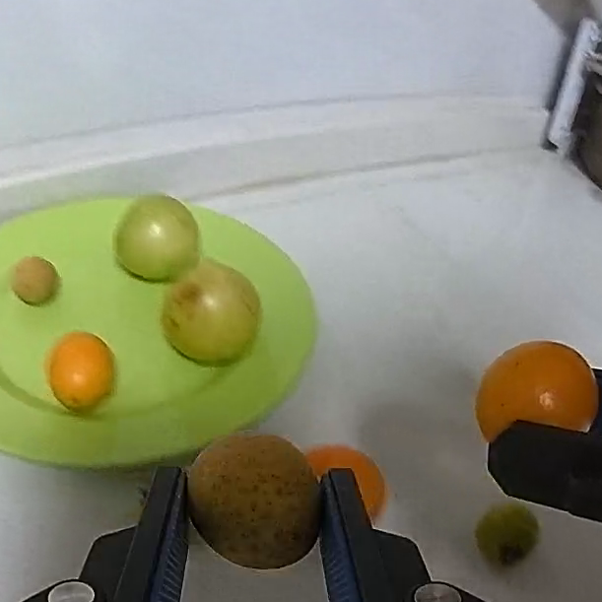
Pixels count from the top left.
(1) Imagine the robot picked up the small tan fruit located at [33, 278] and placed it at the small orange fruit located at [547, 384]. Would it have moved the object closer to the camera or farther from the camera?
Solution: closer
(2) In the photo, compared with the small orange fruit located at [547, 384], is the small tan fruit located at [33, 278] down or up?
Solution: up
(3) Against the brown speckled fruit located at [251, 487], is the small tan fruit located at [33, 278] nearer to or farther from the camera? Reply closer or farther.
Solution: farther
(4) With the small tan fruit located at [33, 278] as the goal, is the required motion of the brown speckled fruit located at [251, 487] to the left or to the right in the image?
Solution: left
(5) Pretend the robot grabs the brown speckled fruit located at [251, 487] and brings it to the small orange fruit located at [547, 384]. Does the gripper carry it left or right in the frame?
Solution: right
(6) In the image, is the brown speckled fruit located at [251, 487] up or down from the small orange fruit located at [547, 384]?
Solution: down
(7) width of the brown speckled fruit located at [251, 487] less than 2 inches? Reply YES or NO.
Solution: YES
